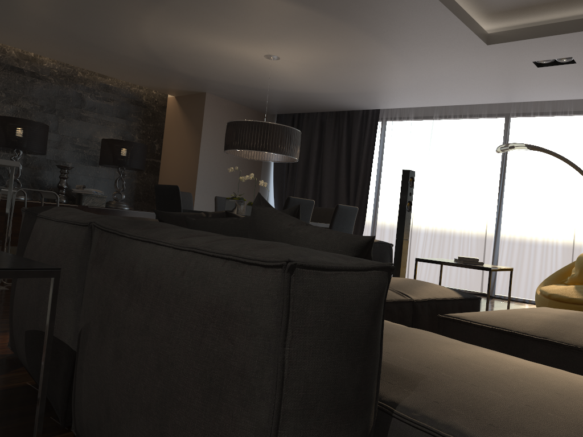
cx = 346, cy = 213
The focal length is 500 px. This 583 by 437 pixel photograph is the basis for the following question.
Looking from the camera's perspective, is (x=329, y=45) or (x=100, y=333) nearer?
(x=100, y=333)

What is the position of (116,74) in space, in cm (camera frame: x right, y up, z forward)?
(-313, 189, 682)

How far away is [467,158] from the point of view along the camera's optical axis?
23.1ft

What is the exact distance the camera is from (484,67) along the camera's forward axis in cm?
509

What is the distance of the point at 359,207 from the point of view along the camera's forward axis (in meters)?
7.67

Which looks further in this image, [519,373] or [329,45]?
[329,45]

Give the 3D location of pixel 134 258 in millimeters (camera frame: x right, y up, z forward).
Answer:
(-544, -116, 1285)

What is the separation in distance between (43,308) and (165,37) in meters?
4.09

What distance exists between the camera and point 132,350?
1133 mm

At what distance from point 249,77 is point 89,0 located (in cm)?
219

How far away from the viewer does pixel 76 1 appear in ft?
14.6

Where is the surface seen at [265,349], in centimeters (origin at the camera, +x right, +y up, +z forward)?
(-14, -23, 84)

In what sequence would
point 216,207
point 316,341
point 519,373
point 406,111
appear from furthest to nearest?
1. point 406,111
2. point 216,207
3. point 519,373
4. point 316,341

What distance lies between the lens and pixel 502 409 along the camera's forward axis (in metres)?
1.00

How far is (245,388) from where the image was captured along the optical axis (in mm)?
852

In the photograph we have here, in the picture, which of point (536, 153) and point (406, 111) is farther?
point (406, 111)

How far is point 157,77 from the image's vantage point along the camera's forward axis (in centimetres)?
672

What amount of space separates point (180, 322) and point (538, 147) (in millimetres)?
4774

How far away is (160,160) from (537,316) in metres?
6.87

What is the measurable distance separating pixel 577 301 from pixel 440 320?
6.60 feet

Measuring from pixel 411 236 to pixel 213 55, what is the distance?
367cm

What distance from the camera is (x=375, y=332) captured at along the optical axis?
94 centimetres

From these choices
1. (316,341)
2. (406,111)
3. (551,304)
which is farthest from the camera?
(406,111)
